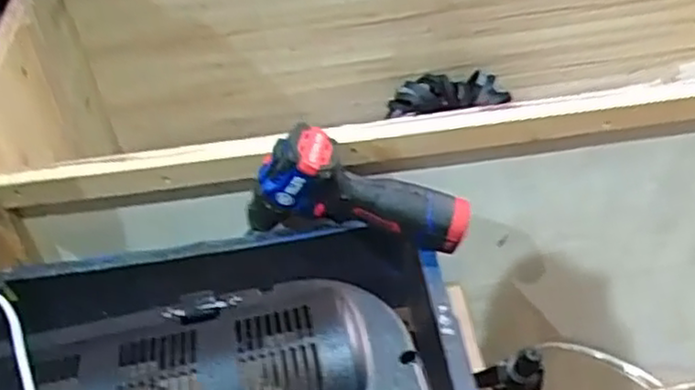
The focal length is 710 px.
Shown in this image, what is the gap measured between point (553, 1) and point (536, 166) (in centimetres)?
65.3

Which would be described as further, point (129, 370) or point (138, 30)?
point (138, 30)

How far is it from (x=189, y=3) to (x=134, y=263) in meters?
0.66

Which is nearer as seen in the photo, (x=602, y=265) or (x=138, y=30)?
(x=602, y=265)

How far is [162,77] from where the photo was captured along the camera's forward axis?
133.6cm

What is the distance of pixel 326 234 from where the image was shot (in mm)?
737

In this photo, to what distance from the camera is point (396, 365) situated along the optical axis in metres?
0.41

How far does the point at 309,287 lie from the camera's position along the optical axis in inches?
18.04

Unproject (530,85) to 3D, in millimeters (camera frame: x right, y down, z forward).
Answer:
(374, -224, 1451)

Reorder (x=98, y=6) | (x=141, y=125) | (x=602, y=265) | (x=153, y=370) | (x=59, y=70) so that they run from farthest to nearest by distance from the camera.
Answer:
(x=141, y=125), (x=98, y=6), (x=59, y=70), (x=602, y=265), (x=153, y=370)

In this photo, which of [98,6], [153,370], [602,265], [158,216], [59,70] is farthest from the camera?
[98,6]

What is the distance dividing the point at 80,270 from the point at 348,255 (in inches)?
10.89

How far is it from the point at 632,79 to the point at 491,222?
2.623 feet

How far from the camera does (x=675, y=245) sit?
92.6 cm

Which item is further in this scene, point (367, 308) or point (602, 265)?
point (602, 265)

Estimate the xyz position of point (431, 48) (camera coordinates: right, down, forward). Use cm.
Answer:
(16.3, -28.2, 137.0)

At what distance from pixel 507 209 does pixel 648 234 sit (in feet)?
0.69

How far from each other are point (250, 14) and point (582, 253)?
2.341 ft

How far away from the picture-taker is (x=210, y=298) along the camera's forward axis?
1.496 ft

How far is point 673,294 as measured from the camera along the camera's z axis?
994 millimetres

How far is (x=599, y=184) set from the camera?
823 millimetres

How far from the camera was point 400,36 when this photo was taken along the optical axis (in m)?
1.35

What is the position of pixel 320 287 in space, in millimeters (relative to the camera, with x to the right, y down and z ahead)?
(-18, 59, 458)
